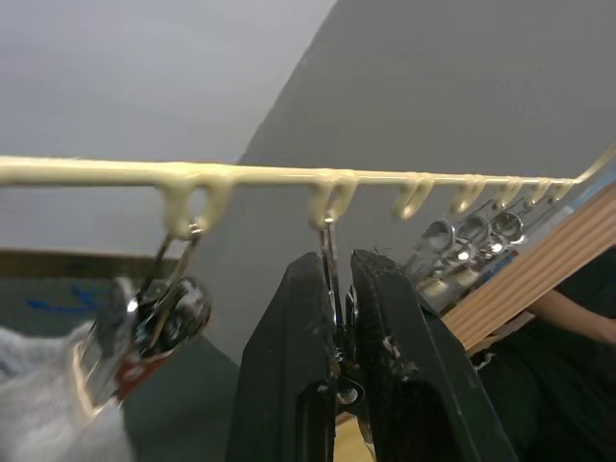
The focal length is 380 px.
Query: How far is point 577,343 from me, looking through this camera (cm)? Just the number.
Result: 86.1
Query: What distance separates point 562,406 from the camera (cm)? Just the number.
Result: 85.5
Query: How far is it from point 562,406 over to point 569,336 (cm)? Just the number.
Result: 16.0
Query: Now find how far point 317,288 is from point 52,179. [cm] Just the number.
Result: 5.2
Query: From the camera's point of view, which is nearer: point 387,278 or point 520,284?
Result: point 387,278
Query: Point 520,284 to point 387,278, how far (cm)? Just the number.
Result: 37.2
Query: Which is closer: point 569,336, point 317,288?
Result: point 317,288
Query: Point 52,179 is how far from the camera (cm)? Just the number.
Result: 6.3
